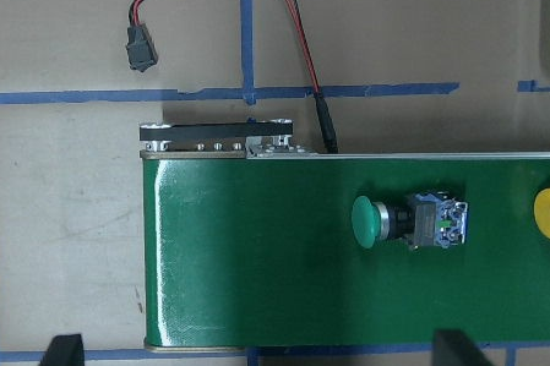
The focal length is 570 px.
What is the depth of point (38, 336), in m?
0.524
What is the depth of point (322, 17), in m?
0.494
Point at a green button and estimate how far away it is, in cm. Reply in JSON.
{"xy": [365, 217], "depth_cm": 42.7}
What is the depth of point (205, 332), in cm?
44.3
